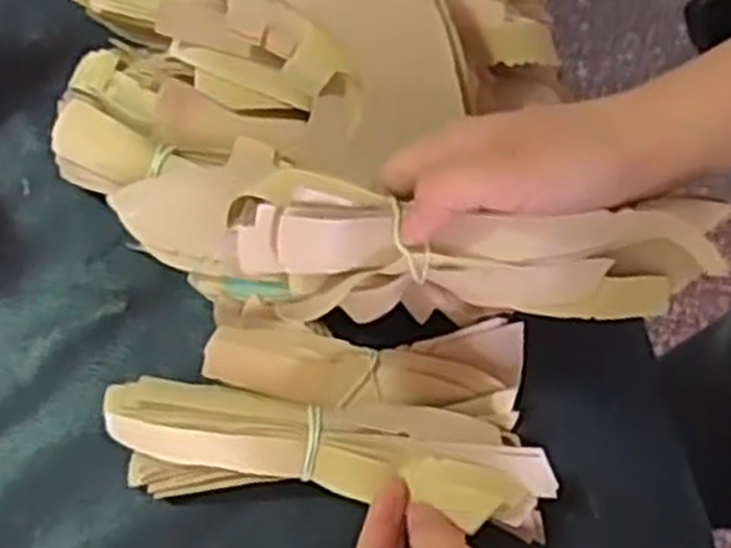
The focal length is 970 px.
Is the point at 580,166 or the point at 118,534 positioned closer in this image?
the point at 580,166

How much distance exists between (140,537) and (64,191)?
7.14 inches

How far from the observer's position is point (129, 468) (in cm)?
45.3

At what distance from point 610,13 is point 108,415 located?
114.4cm

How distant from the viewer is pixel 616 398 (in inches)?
18.77

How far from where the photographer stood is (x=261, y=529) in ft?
1.486

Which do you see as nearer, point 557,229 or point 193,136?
point 557,229

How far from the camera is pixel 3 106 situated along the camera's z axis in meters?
0.518

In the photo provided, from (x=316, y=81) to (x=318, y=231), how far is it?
0.318 ft

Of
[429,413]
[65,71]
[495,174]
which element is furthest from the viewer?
[65,71]

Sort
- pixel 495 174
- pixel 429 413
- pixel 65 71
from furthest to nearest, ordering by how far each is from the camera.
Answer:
pixel 65 71 → pixel 429 413 → pixel 495 174

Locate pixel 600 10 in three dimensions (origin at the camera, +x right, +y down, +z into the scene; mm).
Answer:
(336, -377, 1385)

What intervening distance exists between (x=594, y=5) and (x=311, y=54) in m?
1.055

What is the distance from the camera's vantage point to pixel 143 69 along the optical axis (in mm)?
469

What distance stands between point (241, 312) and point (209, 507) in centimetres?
9.3

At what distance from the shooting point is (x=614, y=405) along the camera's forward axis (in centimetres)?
47.5

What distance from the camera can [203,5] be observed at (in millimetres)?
446

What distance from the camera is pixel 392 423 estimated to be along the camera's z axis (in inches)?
17.31

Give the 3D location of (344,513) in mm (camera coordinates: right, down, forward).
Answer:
(-10, 112, 451)

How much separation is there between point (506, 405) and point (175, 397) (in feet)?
0.503

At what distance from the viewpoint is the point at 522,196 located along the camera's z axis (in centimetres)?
35.4

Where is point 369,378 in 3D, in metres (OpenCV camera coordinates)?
(0.002, 0.049, 0.455)

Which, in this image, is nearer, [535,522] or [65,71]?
[535,522]
